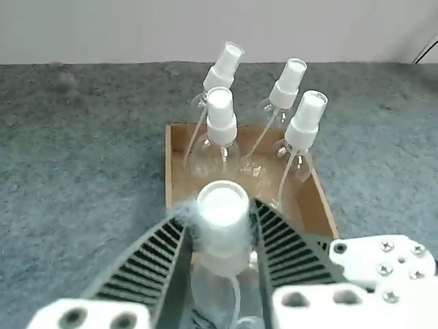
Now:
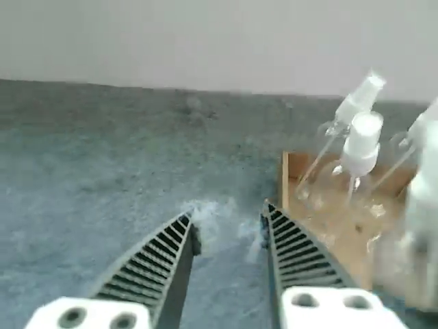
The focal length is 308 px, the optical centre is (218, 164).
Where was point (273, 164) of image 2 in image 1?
[160, 139]
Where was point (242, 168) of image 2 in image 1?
[130, 146]
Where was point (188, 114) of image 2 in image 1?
[64, 93]
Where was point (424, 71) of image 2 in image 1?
[295, 30]
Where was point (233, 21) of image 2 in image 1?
out of view
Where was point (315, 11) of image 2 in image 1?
out of view
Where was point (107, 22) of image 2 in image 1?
out of view
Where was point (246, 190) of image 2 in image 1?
[135, 168]
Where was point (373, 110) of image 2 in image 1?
[254, 71]
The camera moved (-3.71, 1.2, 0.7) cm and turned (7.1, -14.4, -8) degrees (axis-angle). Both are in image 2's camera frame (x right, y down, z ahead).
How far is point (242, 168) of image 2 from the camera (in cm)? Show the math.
Match in image 1: (130, 146)
Lens distortion: small
With the camera's turn undone = (130, 146) rotated by (-7.1, 14.4, 8) degrees = (210, 178)
Parallax in x = 210 - 242 = -32 px
Pixels from centre = 210 - 218 = -8 px
Depth = (focal length * move right - pixels from centre * move ahead) / parallax = (308 * (-3.71) - (-8) * 0.7) / (-32) = (-1142.68 - (-5.6)) / (-32) = -1137.08 / (-32) = 35.5 cm
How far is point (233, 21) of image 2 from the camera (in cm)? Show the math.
Match in image 1: out of view, so can't triangulate
Depth: about 41.0 cm
